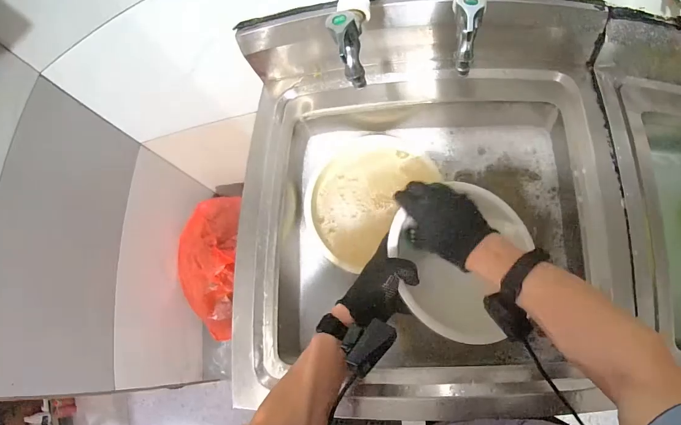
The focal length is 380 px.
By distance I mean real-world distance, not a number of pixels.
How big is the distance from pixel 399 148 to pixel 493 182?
0.598ft

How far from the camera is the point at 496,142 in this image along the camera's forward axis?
628 millimetres

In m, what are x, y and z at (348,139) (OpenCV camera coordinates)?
(0.013, -0.142, 0.725)

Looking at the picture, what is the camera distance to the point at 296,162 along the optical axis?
0.687 metres

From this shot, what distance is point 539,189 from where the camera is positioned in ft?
1.941

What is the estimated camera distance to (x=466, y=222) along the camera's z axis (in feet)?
1.615

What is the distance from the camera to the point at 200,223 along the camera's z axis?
102.3 centimetres

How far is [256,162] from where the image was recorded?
0.639 meters

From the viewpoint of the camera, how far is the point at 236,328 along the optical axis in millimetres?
547

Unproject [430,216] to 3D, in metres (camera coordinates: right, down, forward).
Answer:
(0.123, 0.005, 0.506)

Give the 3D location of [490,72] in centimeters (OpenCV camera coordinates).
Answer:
(25.2, -26.0, 60.6)

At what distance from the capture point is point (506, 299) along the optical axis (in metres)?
0.401

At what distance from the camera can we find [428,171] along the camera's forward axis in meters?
0.664
